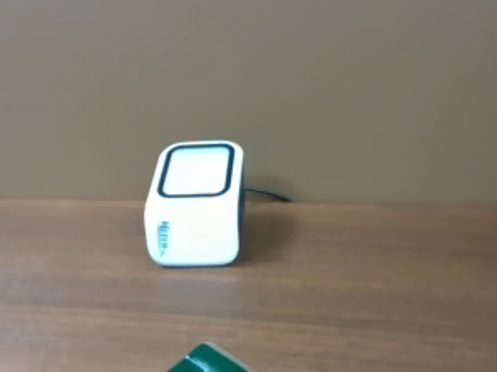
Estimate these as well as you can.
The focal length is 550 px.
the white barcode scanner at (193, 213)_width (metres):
0.092
